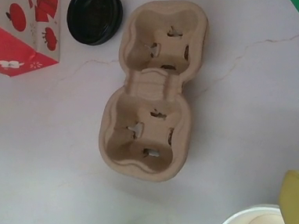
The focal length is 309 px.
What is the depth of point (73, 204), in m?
0.416
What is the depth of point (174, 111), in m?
0.375
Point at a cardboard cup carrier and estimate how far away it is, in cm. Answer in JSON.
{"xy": [152, 89], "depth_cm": 35.5}
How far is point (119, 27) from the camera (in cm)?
47.0
